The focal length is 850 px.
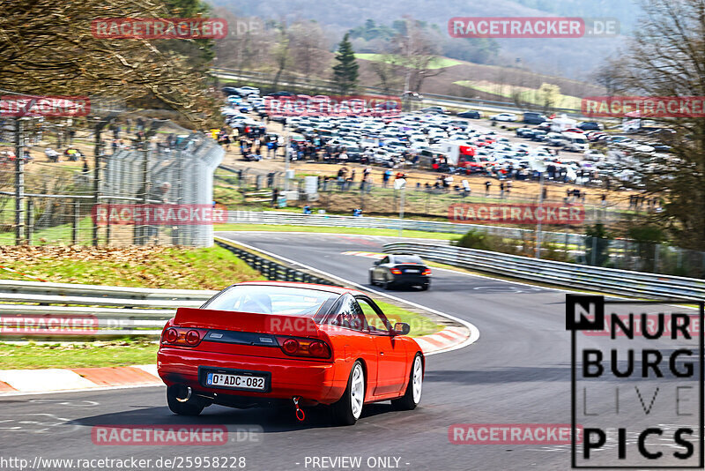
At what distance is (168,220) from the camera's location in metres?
19.6

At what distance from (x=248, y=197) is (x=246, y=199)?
0.36m

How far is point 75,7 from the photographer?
1647 cm

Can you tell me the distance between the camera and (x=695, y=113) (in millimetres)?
31031

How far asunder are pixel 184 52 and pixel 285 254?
10.4 metres

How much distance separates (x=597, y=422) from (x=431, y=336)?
9.40 m

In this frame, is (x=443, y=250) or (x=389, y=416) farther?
(x=443, y=250)

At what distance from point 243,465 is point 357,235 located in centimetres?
5184

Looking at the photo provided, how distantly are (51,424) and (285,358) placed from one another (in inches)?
74.2

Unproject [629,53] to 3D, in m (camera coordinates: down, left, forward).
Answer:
(-7.10, -10.81, 33.19)

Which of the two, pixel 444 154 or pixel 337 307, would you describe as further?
pixel 444 154

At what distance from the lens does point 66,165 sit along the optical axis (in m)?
16.9

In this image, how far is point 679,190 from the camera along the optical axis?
31859 mm

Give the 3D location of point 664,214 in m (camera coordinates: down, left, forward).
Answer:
(-0.80, -12.09, 32.94)

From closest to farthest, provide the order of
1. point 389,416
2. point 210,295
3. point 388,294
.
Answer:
point 389,416 < point 210,295 < point 388,294

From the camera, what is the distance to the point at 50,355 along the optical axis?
11.2m

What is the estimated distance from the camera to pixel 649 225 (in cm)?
3328

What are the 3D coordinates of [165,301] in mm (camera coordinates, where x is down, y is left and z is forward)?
(1027, 2930, 13312)

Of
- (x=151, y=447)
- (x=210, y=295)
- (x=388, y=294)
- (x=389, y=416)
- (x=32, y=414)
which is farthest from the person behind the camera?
(x=388, y=294)

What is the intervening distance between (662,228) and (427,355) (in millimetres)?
21341

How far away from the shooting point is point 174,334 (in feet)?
23.6

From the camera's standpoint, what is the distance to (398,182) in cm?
6500

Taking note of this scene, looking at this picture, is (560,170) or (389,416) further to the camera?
(560,170)
